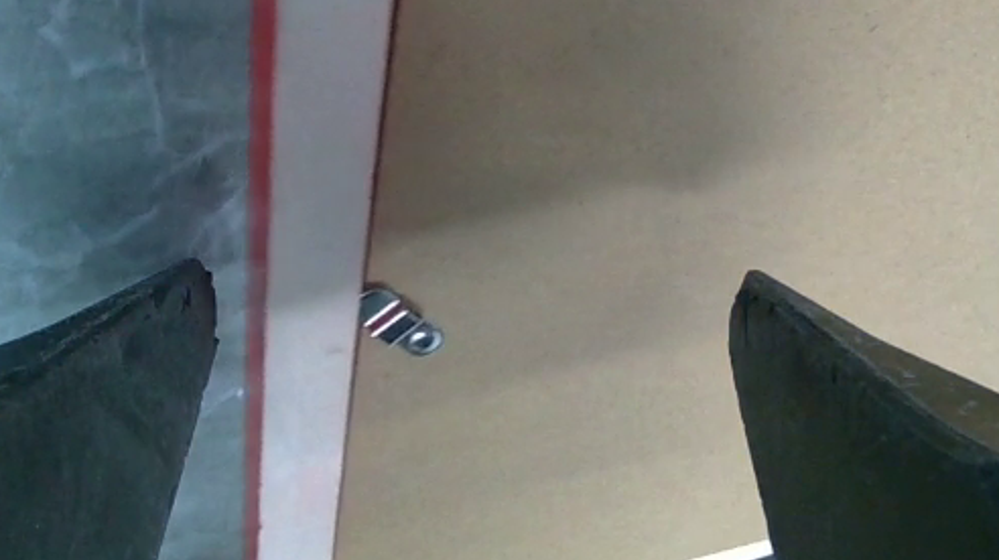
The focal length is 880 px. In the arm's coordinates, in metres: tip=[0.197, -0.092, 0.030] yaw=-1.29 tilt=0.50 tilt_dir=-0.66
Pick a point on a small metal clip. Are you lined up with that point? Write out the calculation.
Small metal clip: at (392, 321)
Going straight down, the gripper lands at: (442, 234)
Error right in the picture ~ -0.010 m
Error up in the picture ~ -0.020 m
Picture right, in the arm's axes = (cos(yaw), sin(yaw)) = (cos(-1.29), sin(-1.29)) = (0.277, -0.961)
Picture up, in the arm's axes = (-sin(yaw), cos(yaw)) = (0.961, 0.277)
Move = error right * picture right + error up * picture up = -0.010 * (0.277, -0.961) + (-0.020) * (0.961, 0.277) = (-0.022, 0.004) m
Goal = tip + move = (0.197, -0.092) + (-0.022, 0.004) = (0.175, -0.088) m
Length of the move = sqrt((-0.022)**2 + 0.004**2) = 0.022 m
Lined up (within 0.02 m)? 0.022 >= 0.02, so no
